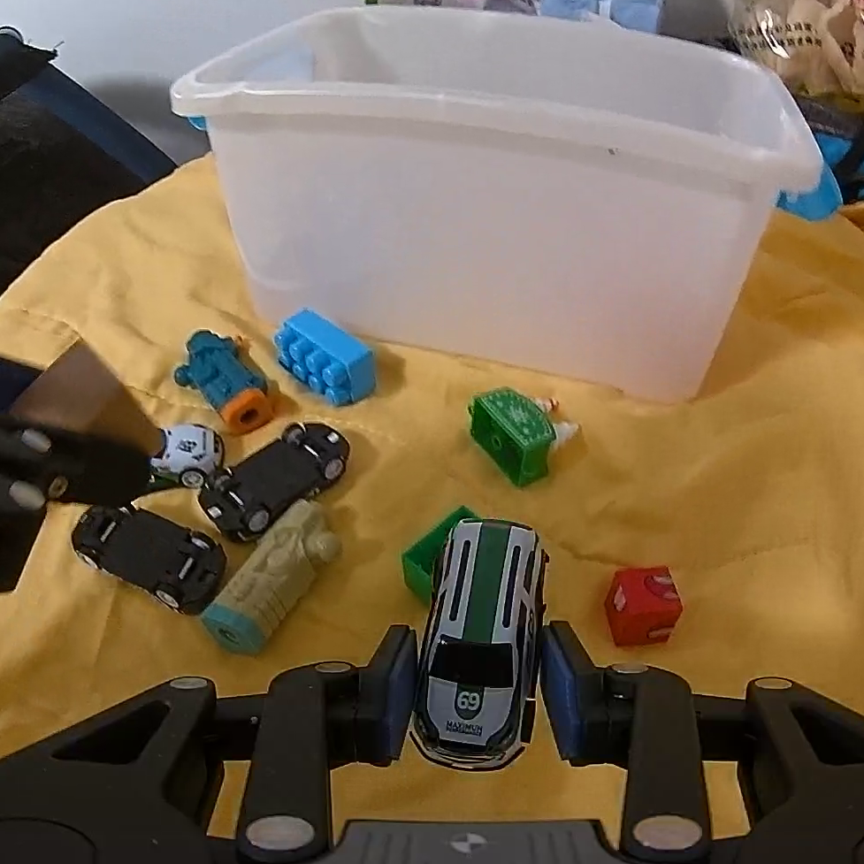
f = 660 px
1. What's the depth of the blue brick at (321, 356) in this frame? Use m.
Around 0.277m.
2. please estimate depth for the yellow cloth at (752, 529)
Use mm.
Around 236mm.
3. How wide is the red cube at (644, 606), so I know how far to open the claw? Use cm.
Around 2.6cm.
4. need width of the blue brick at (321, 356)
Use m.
Around 0.031m.
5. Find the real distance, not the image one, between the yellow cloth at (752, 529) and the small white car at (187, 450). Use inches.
Around 8.9in.
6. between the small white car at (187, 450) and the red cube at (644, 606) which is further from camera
The small white car.
